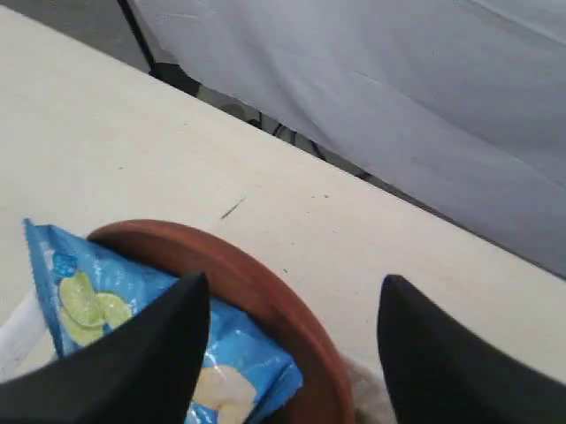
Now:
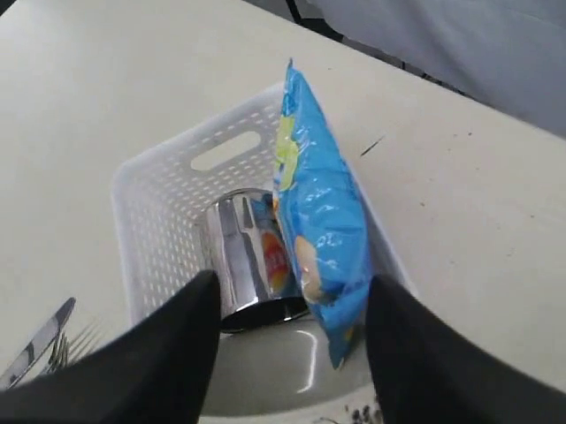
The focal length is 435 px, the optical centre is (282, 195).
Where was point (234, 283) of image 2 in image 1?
hidden
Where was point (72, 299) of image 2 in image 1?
out of view
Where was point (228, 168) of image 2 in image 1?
hidden
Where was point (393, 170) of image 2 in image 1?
[256, 234]
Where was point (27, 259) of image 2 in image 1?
out of view
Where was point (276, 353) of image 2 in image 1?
out of view
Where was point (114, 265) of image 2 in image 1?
out of view
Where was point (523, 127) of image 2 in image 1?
[373, 189]
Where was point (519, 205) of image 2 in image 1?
[375, 266]
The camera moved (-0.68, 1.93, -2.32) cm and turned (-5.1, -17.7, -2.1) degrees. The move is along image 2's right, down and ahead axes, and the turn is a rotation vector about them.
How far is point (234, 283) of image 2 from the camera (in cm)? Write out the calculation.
In image 1: hidden, so can't triangulate
Estimated depth ≈ 25.8 cm
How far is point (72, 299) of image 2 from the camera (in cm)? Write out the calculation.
In image 1: out of view, so can't triangulate
Estimated depth ≈ 37.4 cm
